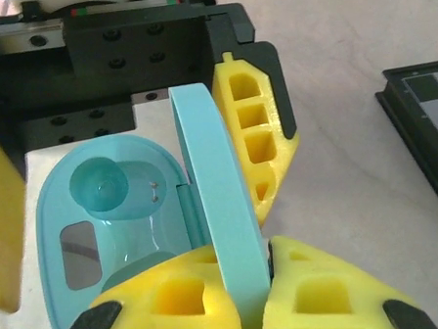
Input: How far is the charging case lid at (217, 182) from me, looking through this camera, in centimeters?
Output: 7.0
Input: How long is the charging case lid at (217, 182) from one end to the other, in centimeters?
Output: 4.6
